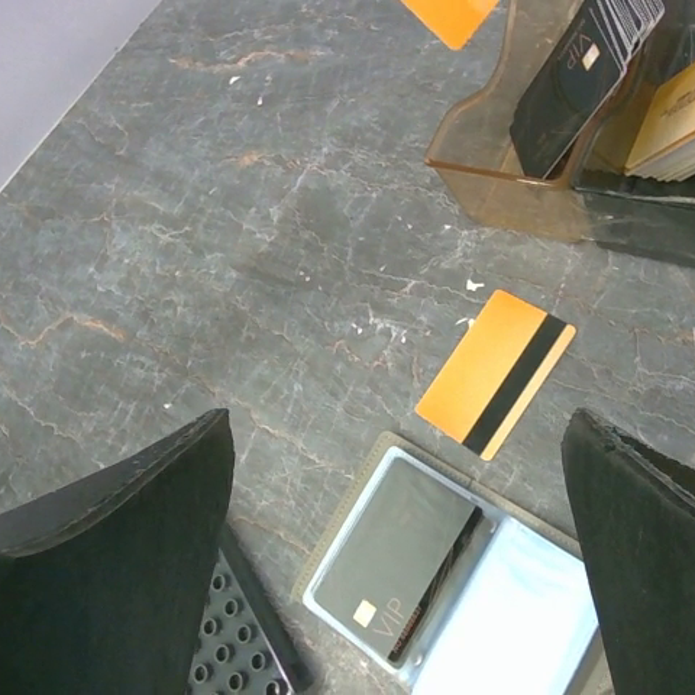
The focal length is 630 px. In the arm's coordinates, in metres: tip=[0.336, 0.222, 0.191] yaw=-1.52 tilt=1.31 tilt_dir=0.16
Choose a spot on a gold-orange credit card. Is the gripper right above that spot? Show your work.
Gold-orange credit card: at (516, 340)
Spot straight below the gripper: (541, 518)
Error right in the image ≈ -0.005 m
Error up in the image ≈ 0.096 m
Image right, in the arm's axes = (cos(yaw), sin(yaw)) = (cos(-1.52), sin(-1.52)) = (0.051, -0.999)
Image up, in the arm's axes = (-sin(yaw), cos(yaw)) = (0.999, 0.051)
Move = error right * image right + error up * image up = -0.005 * (0.051, -0.999) + 0.096 * (0.999, 0.051) = (0.096, 0.010) m
Goal = tip + move = (0.336, 0.222) + (0.096, 0.010) = (0.432, 0.232) m
Length of the move = sqrt(0.096^2 + 0.010^2) = 0.097 m
Lined up (within 0.02 m)? 0.097 >= 0.02, so no
